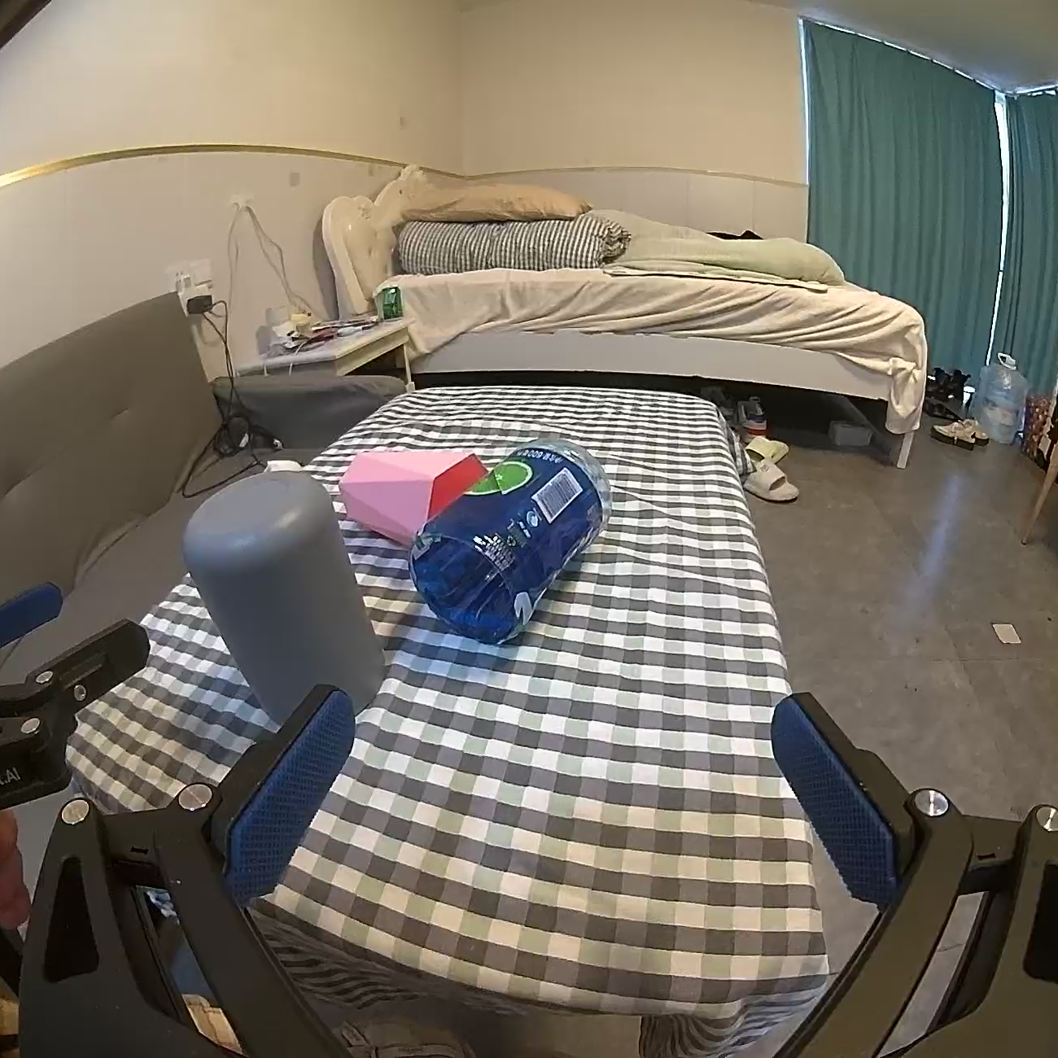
> Confirm or deny: the bottle seen at [491, 553] is wider than 10 centimeters.
no
> Not the pixel distance, the real one: how far is the pink box seen at [391, 494] from the bottle seen at [491, 553]? Tell me briefly.
The distance is about 10.8 centimeters.
> What is the true length of the bottle seen at [491, 553], not its size in pixels? Tell me briefly.
Roughly 11.9 centimeters at its longest.
> Tell me the distance from the camera to the bottle seen at [491, 553]. Tell me briefly.
It's roughly 21.2 centimeters from the lens.
> What distance separates the pink box from the camera? Tell me briefly.
Depth: 28.5 centimeters.
